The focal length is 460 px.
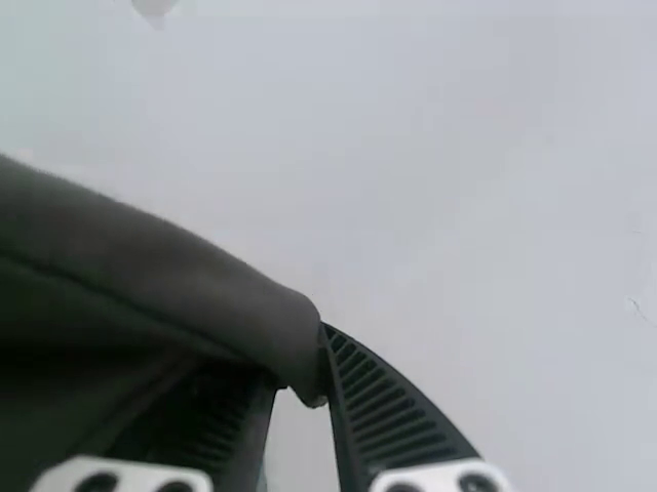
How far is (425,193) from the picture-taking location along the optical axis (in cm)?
41.2

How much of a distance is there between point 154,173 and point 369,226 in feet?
0.681

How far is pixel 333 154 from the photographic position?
16.45 inches

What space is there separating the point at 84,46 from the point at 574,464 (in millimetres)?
590

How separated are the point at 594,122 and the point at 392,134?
0.170m

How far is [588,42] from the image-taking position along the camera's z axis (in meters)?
0.389

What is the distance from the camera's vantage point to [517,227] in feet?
1.333

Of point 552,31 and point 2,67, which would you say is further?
point 2,67

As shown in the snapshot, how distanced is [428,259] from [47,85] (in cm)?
39.3

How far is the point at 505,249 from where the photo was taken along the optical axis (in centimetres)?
40.9

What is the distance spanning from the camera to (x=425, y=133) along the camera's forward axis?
408 millimetres

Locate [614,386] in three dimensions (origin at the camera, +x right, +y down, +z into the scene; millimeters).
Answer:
(243, 124, 409)

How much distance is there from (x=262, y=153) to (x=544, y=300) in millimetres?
285

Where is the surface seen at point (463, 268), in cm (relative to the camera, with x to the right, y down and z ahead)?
(11.1, 1.9, 41.4)

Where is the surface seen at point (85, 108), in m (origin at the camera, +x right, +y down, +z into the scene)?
(-0.238, -0.130, 0.437)

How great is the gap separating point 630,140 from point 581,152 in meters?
0.041

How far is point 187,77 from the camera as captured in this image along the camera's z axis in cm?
42.4

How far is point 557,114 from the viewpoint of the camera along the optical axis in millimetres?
396

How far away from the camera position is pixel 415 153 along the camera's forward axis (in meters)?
0.410
